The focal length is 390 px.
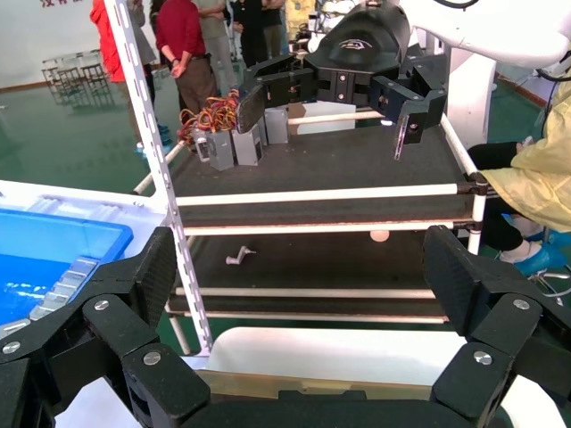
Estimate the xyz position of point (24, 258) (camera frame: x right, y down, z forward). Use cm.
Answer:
(-37.2, 6.3, 53.9)

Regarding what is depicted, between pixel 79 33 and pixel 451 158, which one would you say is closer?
pixel 451 158

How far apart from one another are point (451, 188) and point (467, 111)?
1022mm

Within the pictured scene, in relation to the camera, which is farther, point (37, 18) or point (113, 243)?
point (37, 18)

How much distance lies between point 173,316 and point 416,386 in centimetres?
102.5

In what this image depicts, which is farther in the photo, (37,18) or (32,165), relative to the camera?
(37,18)

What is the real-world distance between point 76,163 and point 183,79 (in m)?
1.329

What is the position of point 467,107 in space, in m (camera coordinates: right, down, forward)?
(0.870, -0.509, 1.875)

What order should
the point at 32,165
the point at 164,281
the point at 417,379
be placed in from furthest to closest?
the point at 32,165
the point at 417,379
the point at 164,281

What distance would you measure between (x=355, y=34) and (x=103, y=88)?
598.6 centimetres

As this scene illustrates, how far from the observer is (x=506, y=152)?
1.672 metres

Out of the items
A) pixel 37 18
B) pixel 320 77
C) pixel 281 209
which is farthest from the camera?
pixel 37 18

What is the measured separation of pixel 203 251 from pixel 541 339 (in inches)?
59.45

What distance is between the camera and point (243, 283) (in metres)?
1.384

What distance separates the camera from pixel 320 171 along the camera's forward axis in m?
1.348

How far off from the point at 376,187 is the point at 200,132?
0.759 metres

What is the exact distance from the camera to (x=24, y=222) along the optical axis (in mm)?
518

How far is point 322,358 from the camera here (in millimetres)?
698

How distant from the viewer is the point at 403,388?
1.921 ft

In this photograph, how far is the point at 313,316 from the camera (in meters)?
1.289

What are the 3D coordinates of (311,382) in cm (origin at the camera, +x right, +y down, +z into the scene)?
(4.2, 27.1, 62.0)

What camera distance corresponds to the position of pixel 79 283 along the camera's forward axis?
19.22 inches

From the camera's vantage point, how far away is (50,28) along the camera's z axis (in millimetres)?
5066
